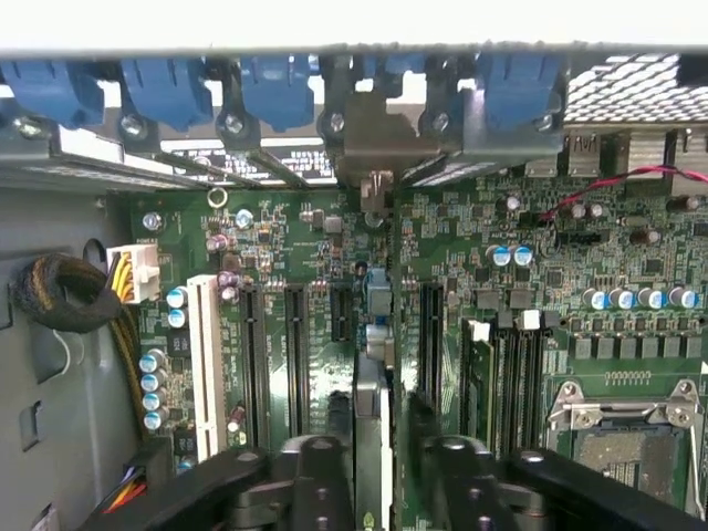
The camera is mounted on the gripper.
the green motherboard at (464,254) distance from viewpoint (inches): 8
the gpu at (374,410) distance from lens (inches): 5
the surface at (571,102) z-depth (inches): 5
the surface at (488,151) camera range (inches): 3
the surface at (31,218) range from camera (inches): 6
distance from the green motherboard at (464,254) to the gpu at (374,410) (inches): 4
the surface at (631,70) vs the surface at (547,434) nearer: surface at (631,70)
